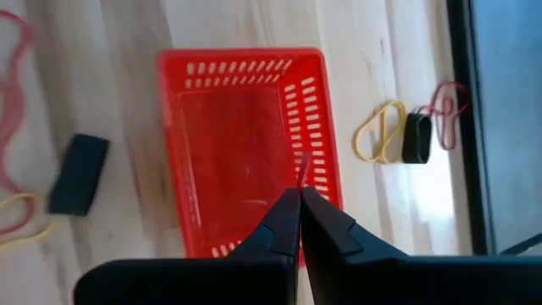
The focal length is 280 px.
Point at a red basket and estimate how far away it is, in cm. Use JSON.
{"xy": [246, 146], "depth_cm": 23.3}
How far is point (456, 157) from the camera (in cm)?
33.7
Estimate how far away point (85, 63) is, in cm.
19.0
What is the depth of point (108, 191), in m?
0.196
